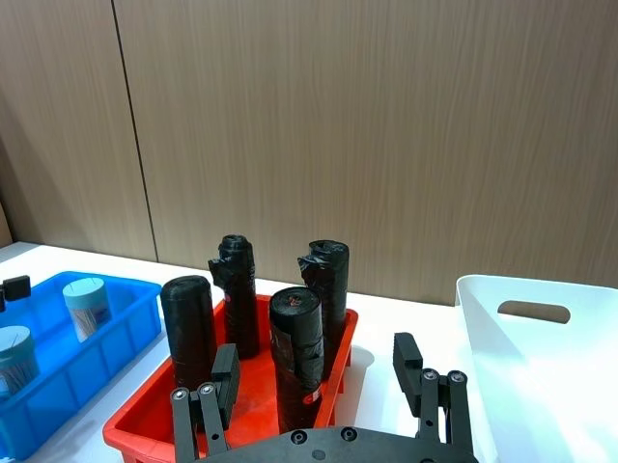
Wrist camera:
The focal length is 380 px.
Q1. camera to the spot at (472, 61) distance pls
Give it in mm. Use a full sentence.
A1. The spot at (472, 61) appears at a camera distance of 475 mm.

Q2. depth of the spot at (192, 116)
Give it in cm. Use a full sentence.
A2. The camera sees the spot at (192, 116) at a depth of 63.4 cm.

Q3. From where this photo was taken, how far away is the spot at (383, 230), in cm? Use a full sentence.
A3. The camera is separated from the spot at (383, 230) by 59.7 cm.

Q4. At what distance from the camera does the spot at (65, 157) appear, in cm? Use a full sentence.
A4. The spot at (65, 157) has a depth from the camera of 75.1 cm.

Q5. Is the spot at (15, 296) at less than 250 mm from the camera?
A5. No.

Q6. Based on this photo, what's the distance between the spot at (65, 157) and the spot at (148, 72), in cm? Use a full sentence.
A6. The distance from the spot at (65, 157) to the spot at (148, 72) is 27.5 cm.

